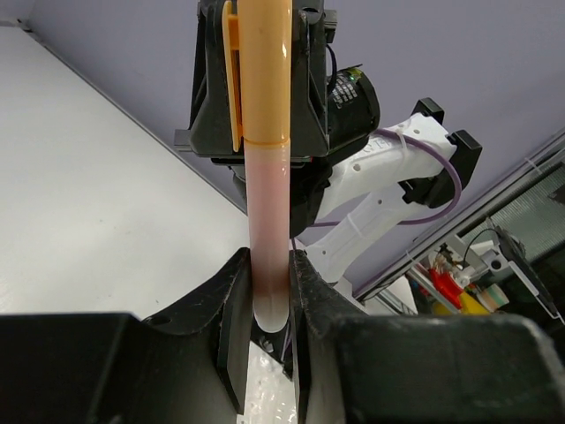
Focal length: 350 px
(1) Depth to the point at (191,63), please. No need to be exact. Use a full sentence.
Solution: Relative to the camera, the point at (191,63) sits at a depth of 76 centimetres.
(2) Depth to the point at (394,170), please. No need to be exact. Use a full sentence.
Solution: Relative to the camera, the point at (394,170) sits at a depth of 38 centimetres.
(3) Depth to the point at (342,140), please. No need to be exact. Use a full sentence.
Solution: Relative to the camera, the point at (342,140) sits at a depth of 28 centimetres.
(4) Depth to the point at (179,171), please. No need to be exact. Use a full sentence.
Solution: Relative to the camera, the point at (179,171) sits at a depth of 76 centimetres.
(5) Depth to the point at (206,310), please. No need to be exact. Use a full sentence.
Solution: Relative to the camera, the point at (206,310) sits at a depth of 8 centimetres.
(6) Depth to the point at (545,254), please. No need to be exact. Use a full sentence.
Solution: Relative to the camera, the point at (545,254) sits at a depth of 401 centimetres.
